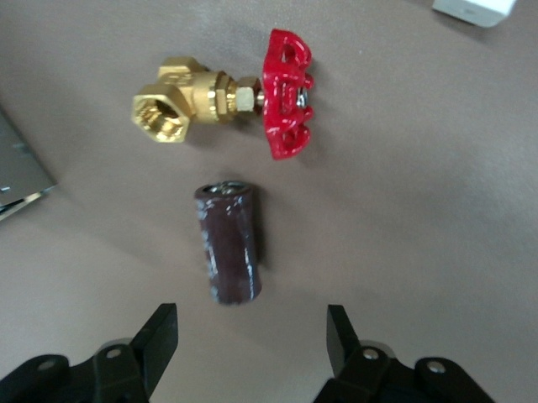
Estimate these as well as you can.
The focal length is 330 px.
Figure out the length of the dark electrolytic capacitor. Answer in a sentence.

A ruler laid along the dark electrolytic capacitor would read about 0.065 m.

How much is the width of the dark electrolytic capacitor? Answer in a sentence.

Side to side, the width of the dark electrolytic capacitor is about 0.025 m.

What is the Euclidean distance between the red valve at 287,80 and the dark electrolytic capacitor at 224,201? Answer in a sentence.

As the crow flies, the red valve at 287,80 to the dark electrolytic capacitor at 224,201 is 0.065 m.

